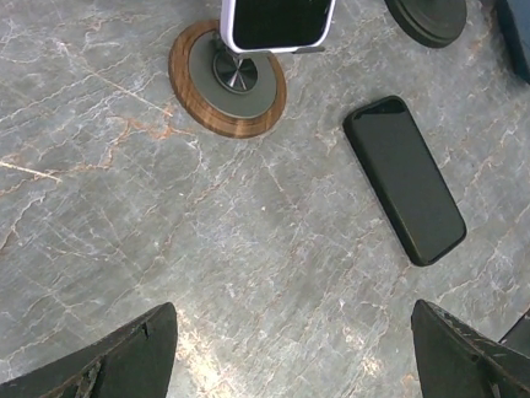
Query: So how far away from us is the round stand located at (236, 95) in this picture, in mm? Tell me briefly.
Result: 355 mm from the camera.
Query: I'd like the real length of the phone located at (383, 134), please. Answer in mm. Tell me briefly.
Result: Best guess, 148 mm.
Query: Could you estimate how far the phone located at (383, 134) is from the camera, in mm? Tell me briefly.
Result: Roughly 424 mm.
